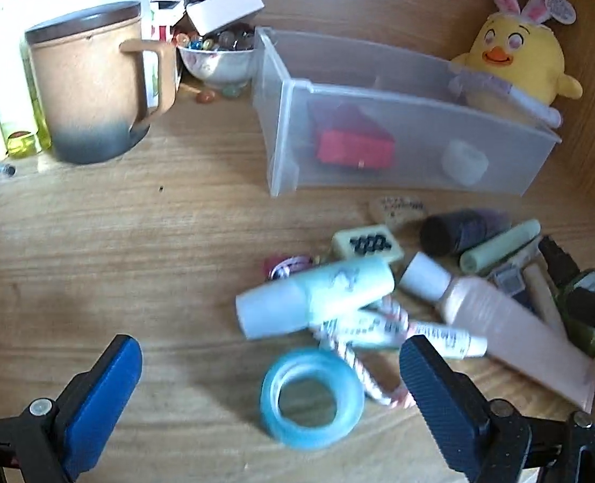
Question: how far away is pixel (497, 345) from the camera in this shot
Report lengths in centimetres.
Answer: 14.1 centimetres

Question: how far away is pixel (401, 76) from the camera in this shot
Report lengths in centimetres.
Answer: 31.2 centimetres

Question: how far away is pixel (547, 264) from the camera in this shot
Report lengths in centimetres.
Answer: 18.5 centimetres

